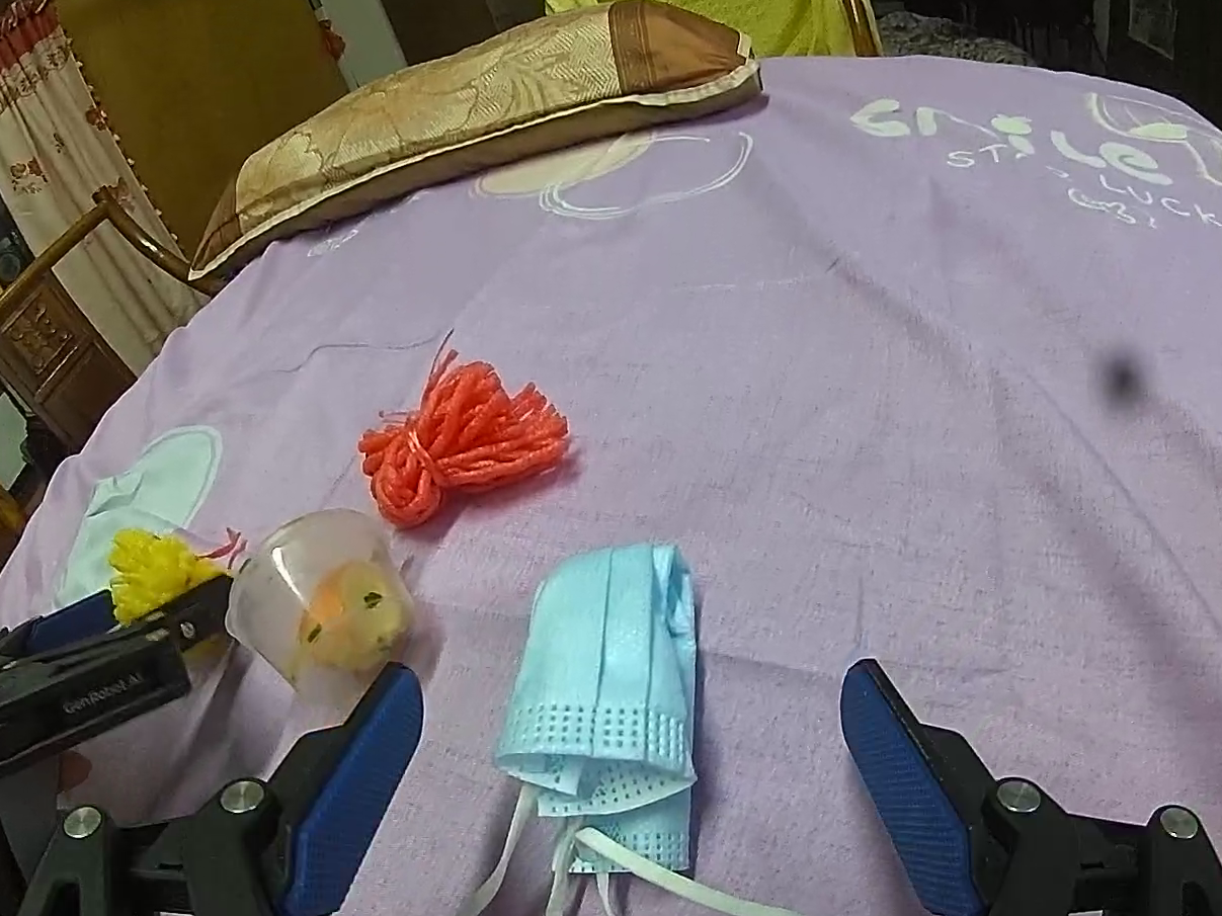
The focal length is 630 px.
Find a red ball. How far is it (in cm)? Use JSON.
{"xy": [461, 453], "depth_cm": 19.1}
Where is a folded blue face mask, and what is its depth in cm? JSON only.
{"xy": [623, 656], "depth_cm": 12.2}
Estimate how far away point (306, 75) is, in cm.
171.4
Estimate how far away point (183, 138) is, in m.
1.34
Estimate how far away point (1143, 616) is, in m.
0.12
